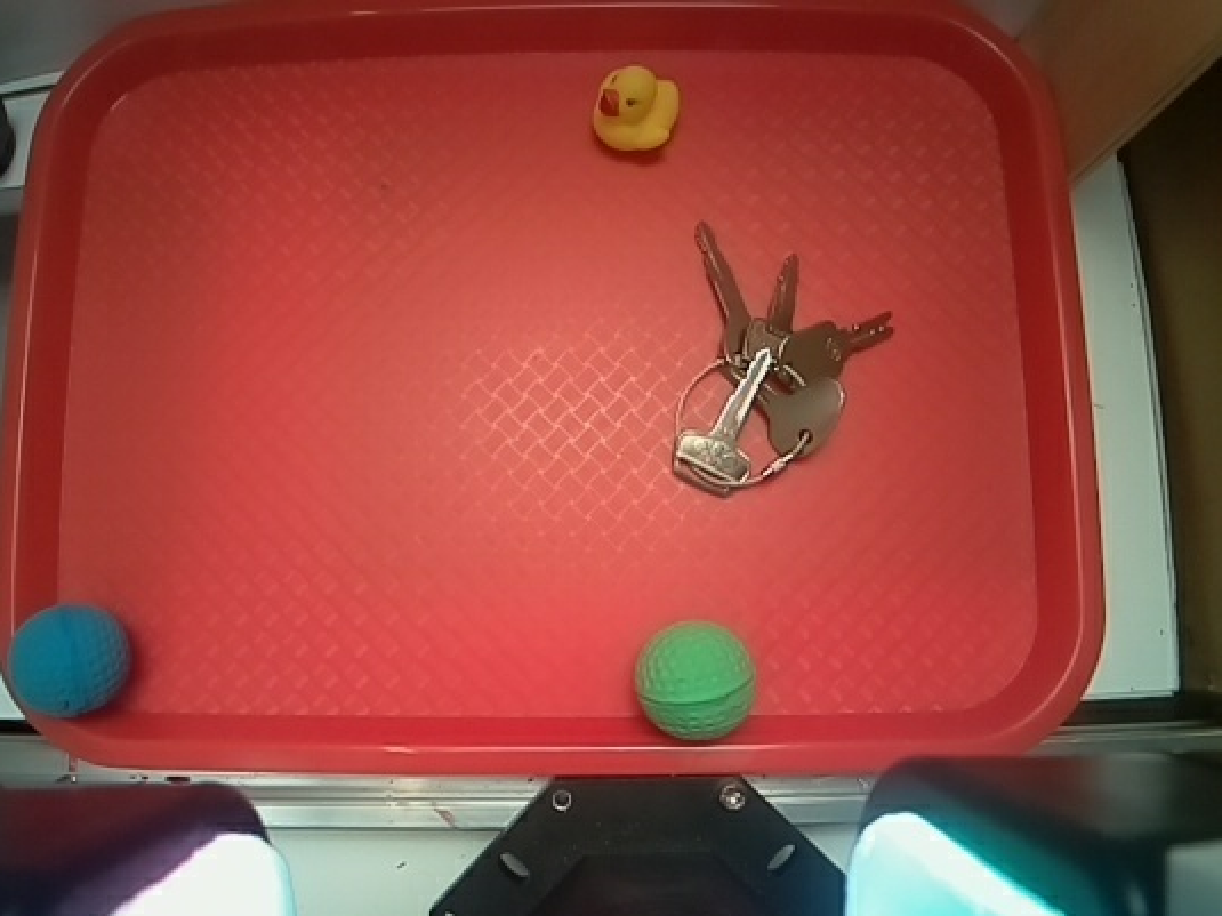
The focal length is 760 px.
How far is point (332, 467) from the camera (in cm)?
29.2
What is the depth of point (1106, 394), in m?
0.290
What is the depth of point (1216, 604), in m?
0.267
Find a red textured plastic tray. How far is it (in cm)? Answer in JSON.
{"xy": [535, 738], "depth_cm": 27.0}
